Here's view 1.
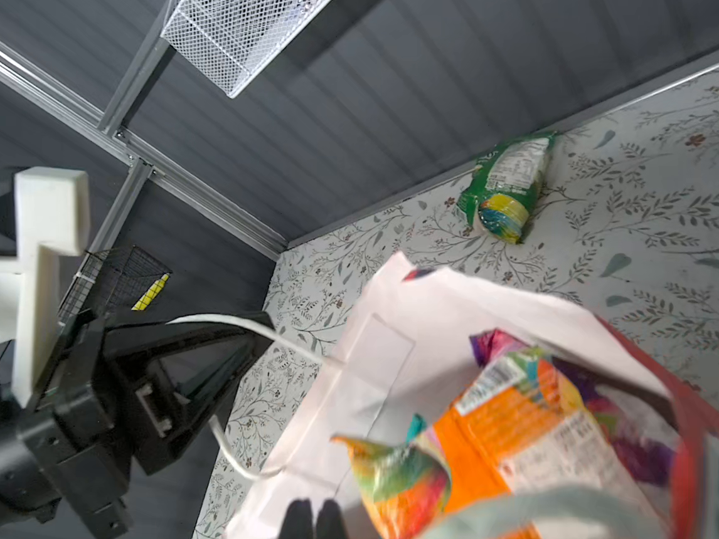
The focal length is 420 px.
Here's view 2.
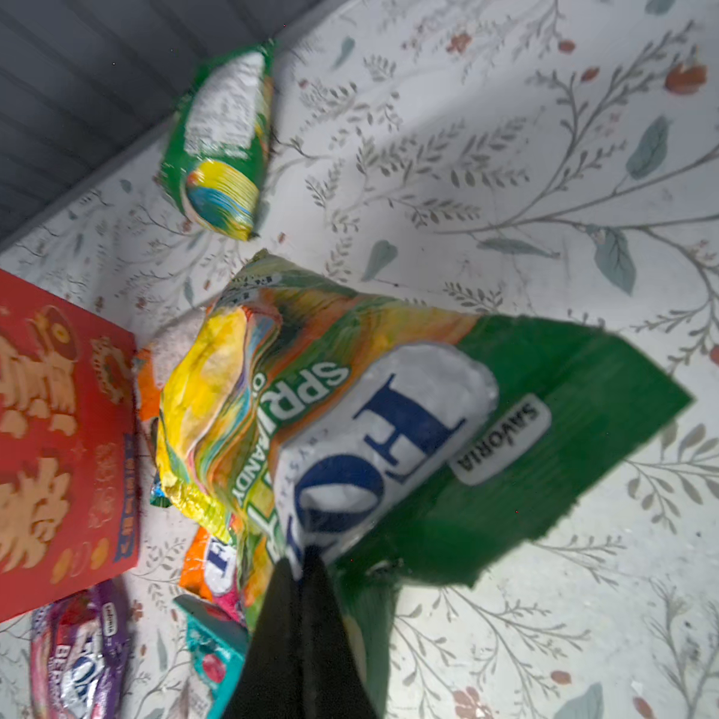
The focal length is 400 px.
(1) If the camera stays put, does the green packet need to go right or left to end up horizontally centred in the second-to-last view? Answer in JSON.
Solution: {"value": "left"}
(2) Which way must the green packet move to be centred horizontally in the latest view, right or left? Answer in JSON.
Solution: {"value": "right"}
